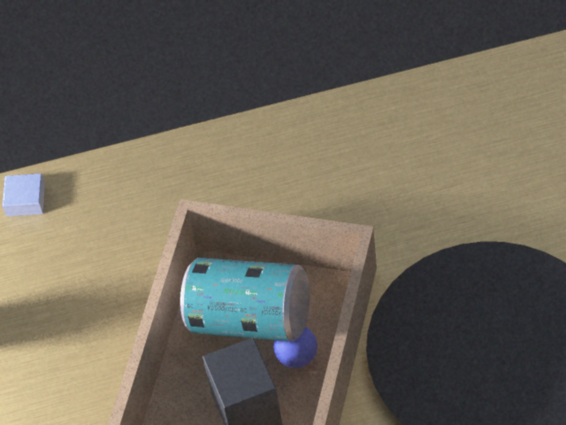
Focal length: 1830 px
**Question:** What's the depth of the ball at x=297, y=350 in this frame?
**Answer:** Maybe 5.8 feet.

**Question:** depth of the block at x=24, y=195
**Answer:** I'd estimate 6.4 feet.

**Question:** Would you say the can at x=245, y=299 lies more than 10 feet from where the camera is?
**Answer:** Nope.

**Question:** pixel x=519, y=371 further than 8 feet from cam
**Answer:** Nope.

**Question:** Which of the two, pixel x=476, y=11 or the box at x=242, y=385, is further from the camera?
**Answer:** The more distant is pixel x=476, y=11.

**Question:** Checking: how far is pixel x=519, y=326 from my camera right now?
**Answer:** 6.0 feet or so.

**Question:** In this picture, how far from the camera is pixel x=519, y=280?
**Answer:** It's roughly 6.0 feet from the lens.

